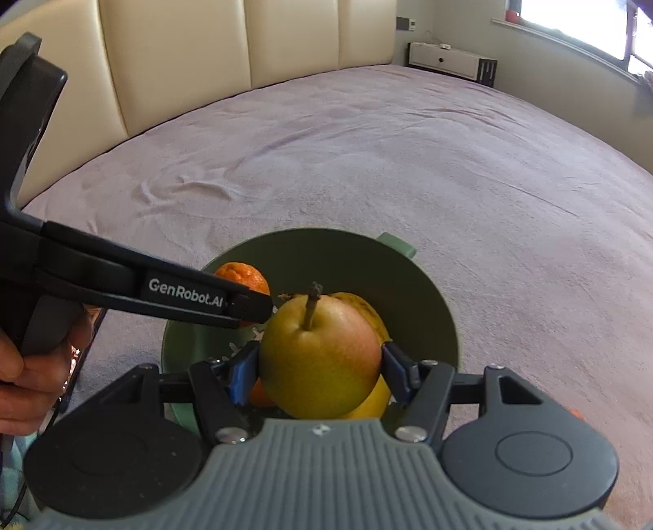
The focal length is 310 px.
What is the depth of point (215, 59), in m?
0.745
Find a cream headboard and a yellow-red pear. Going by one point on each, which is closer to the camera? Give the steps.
Cream headboard: at (204, 61), depth ~ 72.6 cm
Yellow-red pear: at (320, 359), depth ~ 10.9 cm
Comparison: 10.9 < 72.6
Closer: yellow-red pear
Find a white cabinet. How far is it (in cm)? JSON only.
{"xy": [449, 61], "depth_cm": 134.8}
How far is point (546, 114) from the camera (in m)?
0.890
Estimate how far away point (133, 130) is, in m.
0.699
